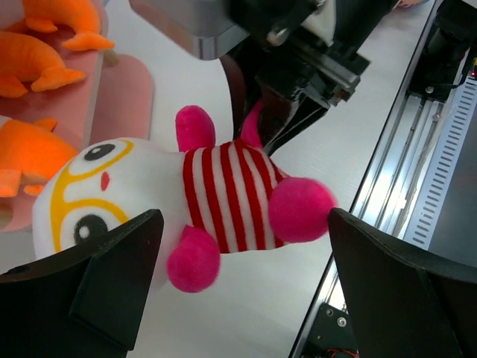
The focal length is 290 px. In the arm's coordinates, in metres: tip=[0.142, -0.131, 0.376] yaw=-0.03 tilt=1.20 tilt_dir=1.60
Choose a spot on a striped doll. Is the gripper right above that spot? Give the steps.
Striped doll: at (226, 201)
Spot straight below the gripper: (250, 225)
Offset right in the picture ≈ -0.014 m
Offset up in the picture ≈ 0.014 m
Picture right, in the arm's axes = (cos(yaw), sin(yaw)) = (cos(-0.03), sin(-0.03)) = (1.000, -0.030)
Picture up, in the arm's axes = (-sin(yaw), cos(yaw)) = (0.030, 1.000)
Move = offset right × picture right + offset up × picture up = -0.014 × (1.000, -0.030) + 0.014 × (0.030, 1.000) = (-0.014, 0.014) m
New position = tip + move = (0.142, -0.131) + (-0.014, 0.014) = (0.128, -0.117) m
Distance to move = √((-0.014)² + 0.014²) = 0.01980 m
Lined up (within 0.02 m)? 0.01980 < 0.02, so yes
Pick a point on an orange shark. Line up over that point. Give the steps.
Orange shark: at (33, 153)
Spot straight below the gripper: (250, 225)
Offset right in the picture ≈ -0.250 m
Offset up in the picture ≈ 0.099 m
Picture right, in the arm's axes = (cos(yaw), sin(yaw)) = (cos(-0.03), sin(-0.03)) = (1.000, -0.030)
Picture up, in the arm's axes = (-sin(yaw), cos(yaw)) = (0.030, 1.000)
Move = offset right × picture right + offset up × picture up = -0.250 × (1.000, -0.030) + 0.099 × (0.030, 1.000) = (-0.247, 0.107) m
New position = tip + move = (0.142, -0.131) + (-0.247, 0.107) = (-0.105, -0.024) m
Distance to move = √((-0.247)² + 0.107²) = 0.269 m
Already lined up (within 0.02 m)? 0.269 ≥ 0.02, so no
